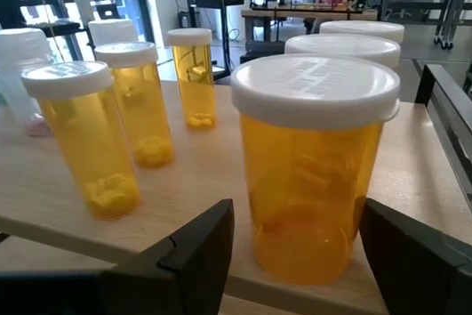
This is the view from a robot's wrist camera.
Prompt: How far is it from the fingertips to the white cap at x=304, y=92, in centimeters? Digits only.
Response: 5.7

